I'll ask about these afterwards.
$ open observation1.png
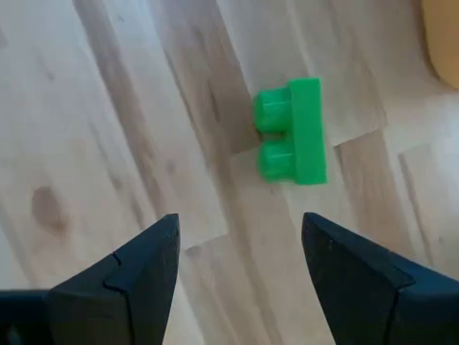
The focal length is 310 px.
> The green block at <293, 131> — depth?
About 0.186 m.
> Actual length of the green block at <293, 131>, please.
About 0.058 m.
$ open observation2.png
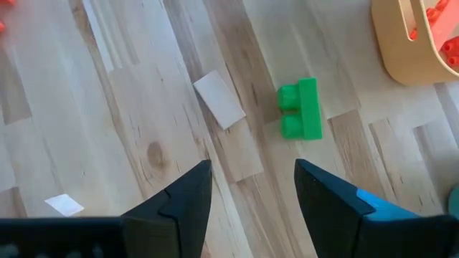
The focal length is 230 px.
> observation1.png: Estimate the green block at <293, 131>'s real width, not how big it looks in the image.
About 0.040 m.
